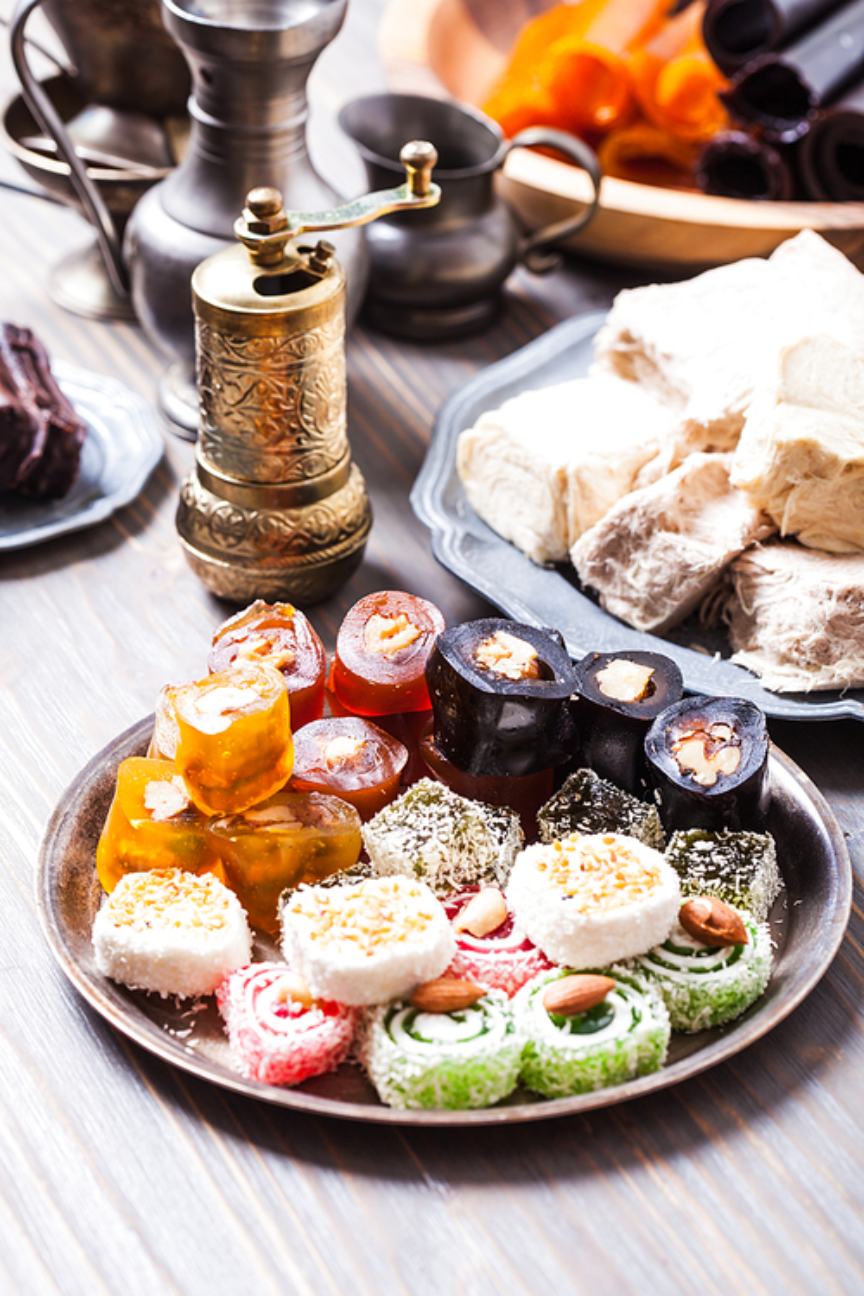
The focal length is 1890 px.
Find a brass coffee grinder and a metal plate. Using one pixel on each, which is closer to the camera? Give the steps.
Brass coffee grinder: at (280, 403), depth ≈ 55.2 cm
Metal plate: at (349, 1084), depth ≈ 44.6 cm
Comparison: 44.6 < 55.2
Closer to the camera: metal plate
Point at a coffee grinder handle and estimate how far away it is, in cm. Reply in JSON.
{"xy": [346, 215], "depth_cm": 54.3}
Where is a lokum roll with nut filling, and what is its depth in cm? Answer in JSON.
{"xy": [367, 939], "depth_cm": 44.2}
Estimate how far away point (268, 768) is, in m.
0.478
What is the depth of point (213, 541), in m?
0.587
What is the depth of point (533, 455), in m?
0.601
